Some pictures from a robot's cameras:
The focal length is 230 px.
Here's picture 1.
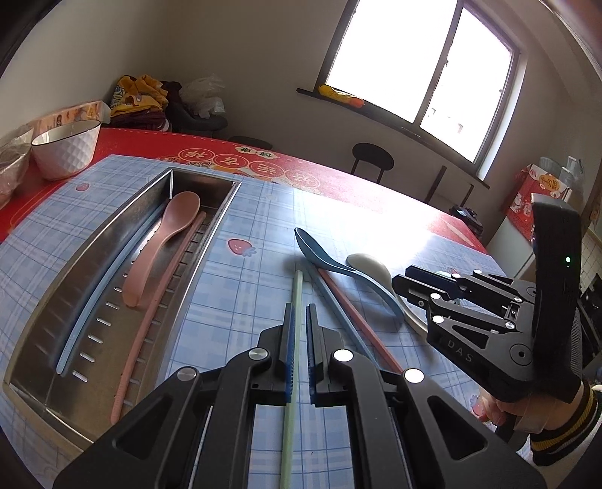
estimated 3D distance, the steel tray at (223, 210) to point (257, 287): 7.4 centimeters
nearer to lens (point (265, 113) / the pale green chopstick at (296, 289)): the pale green chopstick at (296, 289)
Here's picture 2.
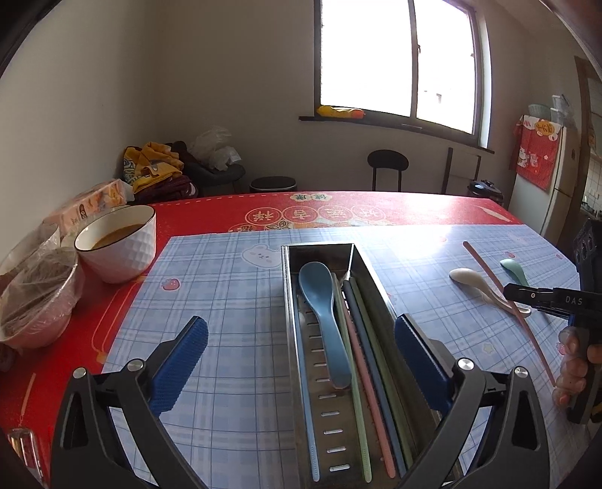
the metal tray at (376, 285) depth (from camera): 21.4 centimeters
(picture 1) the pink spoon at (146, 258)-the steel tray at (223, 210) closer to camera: the pink spoon
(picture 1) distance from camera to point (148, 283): 15.5 centimeters
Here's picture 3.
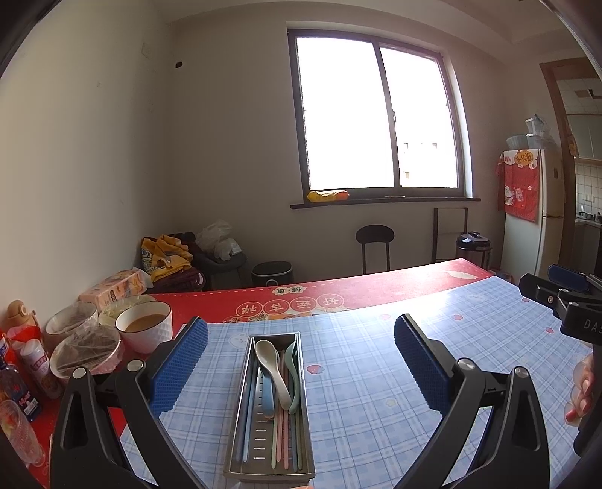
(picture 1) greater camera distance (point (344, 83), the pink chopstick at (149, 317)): point (344, 83)
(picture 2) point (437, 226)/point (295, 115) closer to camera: point (437, 226)
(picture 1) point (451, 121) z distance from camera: 117.7 centimeters
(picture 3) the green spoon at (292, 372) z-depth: 32.6 centimeters
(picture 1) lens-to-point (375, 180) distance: 126.2 centimeters
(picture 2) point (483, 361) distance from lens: 16.1 centimeters
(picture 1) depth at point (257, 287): 19.3 centimeters
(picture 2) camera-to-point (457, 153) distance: 124.1 centimeters
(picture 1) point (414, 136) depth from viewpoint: 113.3 centimeters
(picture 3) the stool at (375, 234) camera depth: 136.4 centimeters
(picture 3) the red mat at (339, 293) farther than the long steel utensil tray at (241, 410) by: 37.7 centimeters
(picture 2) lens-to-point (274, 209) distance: 47.3 centimeters
